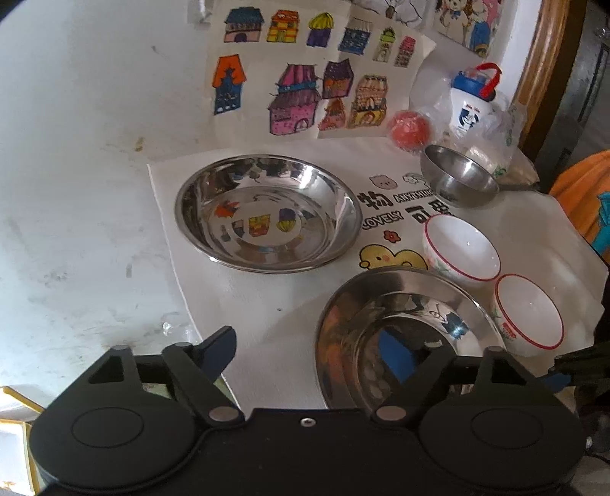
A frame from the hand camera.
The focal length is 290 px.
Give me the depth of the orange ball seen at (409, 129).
About 41.8 centimetres
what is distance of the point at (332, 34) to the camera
About 29.5 centimetres
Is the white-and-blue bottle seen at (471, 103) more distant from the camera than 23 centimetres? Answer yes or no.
Yes
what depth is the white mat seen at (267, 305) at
About 20.1 centimetres
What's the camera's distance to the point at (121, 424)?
About 4.7 centimetres
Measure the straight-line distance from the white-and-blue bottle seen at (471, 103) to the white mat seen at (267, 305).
About 52.8 centimetres
